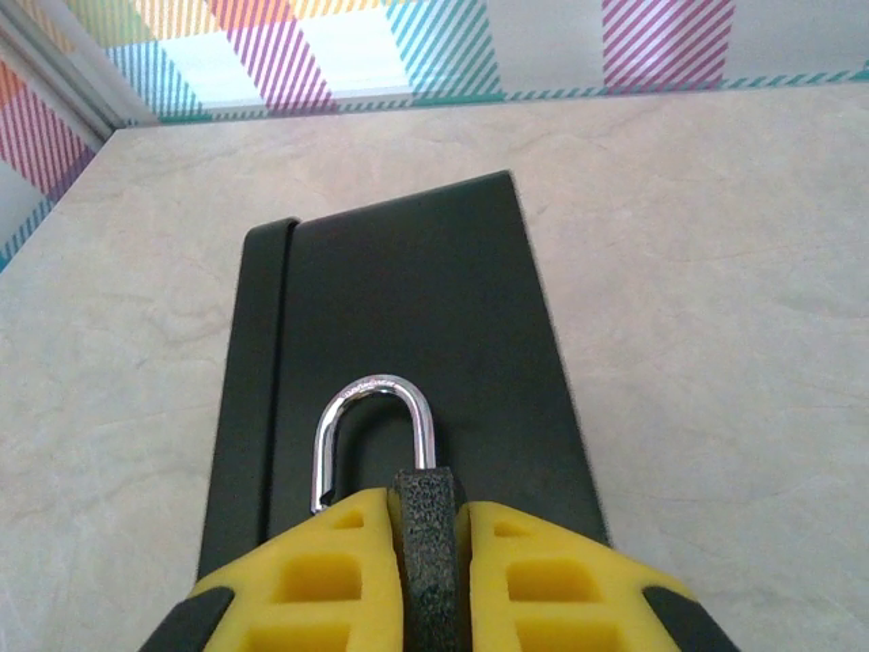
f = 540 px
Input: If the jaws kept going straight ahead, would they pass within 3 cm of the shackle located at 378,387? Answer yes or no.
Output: yes
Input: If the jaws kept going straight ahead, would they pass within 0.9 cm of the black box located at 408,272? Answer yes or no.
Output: no
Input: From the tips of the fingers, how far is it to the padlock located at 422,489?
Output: I'd put it at 1.9 cm.
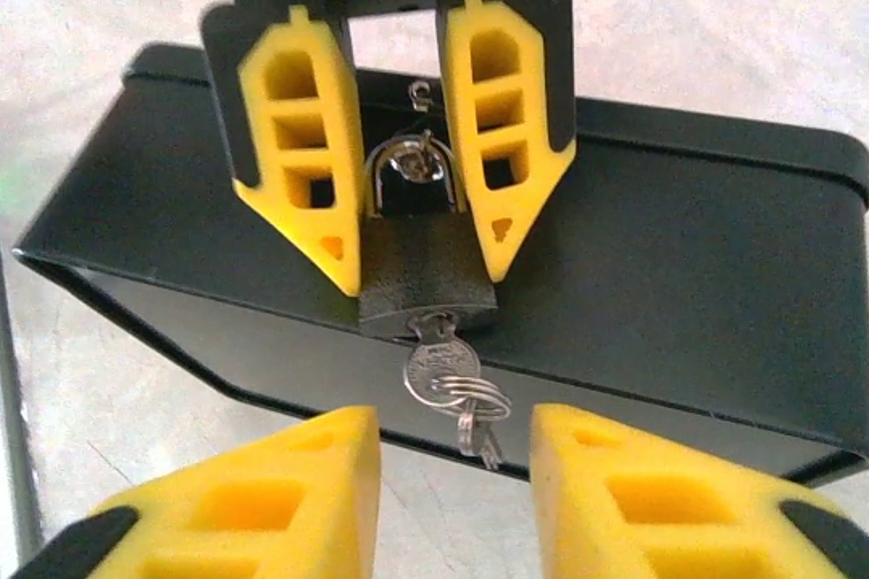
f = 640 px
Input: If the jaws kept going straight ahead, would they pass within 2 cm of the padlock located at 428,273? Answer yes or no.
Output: yes
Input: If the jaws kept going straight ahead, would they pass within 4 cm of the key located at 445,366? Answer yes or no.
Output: yes
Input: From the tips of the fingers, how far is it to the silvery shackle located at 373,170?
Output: I'd put it at 8.8 cm.
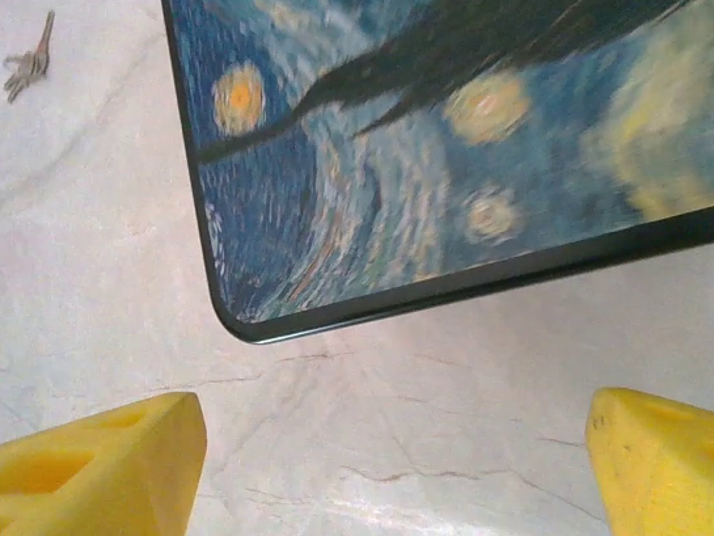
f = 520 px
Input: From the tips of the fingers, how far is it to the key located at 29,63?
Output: I'd put it at 34.7 cm.
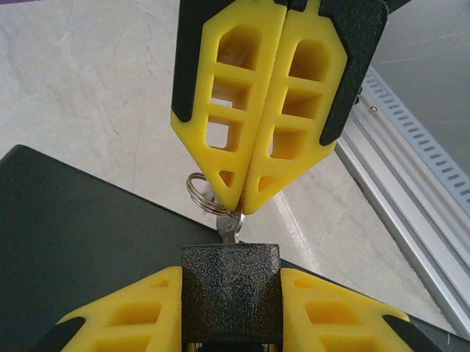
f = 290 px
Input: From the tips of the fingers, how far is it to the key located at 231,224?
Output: I'd put it at 2.2 cm.
